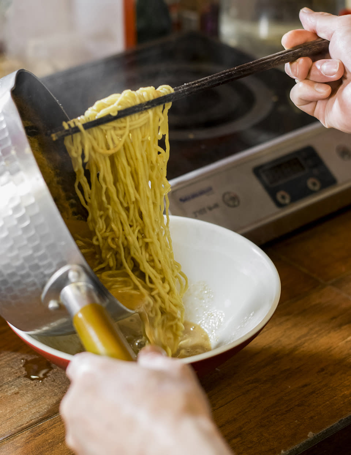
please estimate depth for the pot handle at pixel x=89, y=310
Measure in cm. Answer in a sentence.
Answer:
The camera is separated from the pot handle at pixel x=89, y=310 by 44.9 centimeters.
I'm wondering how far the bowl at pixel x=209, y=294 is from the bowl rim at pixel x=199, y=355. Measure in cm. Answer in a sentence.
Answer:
Going straight from the bowl rim at pixel x=199, y=355 to the bowl at pixel x=209, y=294 covers 13.2 centimeters.
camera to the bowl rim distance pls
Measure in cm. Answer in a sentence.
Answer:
The depth of the bowl rim is 48.0 centimeters.
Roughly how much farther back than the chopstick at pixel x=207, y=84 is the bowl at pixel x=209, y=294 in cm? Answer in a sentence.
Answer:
Relative to the camera, the bowl at pixel x=209, y=294 is deeper than the chopstick at pixel x=207, y=84 by 9.6 centimeters.
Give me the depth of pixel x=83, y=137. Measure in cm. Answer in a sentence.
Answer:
The distance from the camera to pixel x=83, y=137 comes out to 51.8 centimeters.
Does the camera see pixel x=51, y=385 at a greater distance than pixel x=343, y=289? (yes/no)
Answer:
No.
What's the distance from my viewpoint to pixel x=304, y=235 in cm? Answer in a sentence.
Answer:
Looking through the camera, pixel x=304, y=235 is about 72.9 centimeters away.
